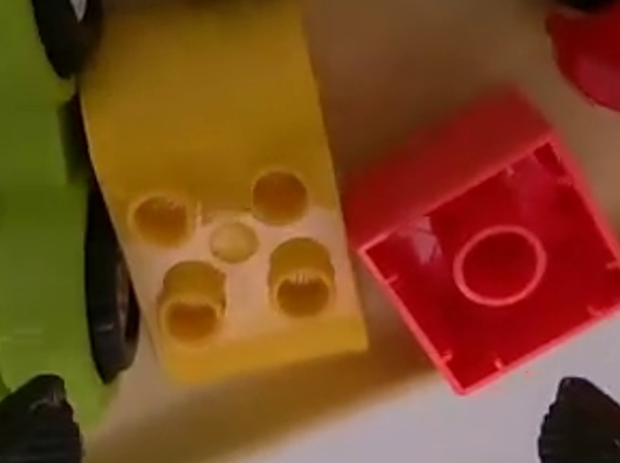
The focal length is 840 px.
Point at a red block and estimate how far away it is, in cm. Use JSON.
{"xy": [496, 243], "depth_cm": 12.6}
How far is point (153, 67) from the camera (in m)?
0.114
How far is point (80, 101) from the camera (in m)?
0.114
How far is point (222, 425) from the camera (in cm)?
15.1
